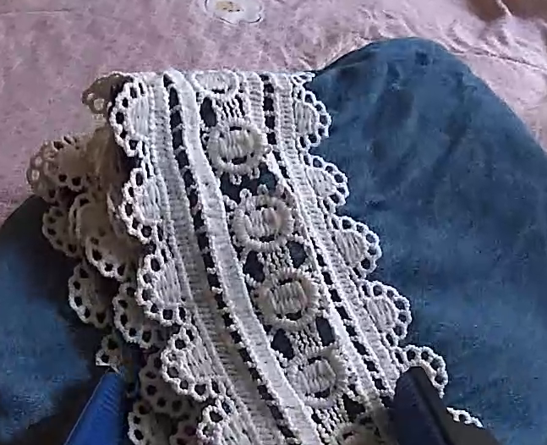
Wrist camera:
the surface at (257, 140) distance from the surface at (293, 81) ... 28 mm
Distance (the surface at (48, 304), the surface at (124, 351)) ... 21 mm
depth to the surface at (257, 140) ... 134 mm
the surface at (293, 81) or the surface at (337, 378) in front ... the surface at (337, 378)
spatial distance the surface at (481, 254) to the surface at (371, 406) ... 62 mm
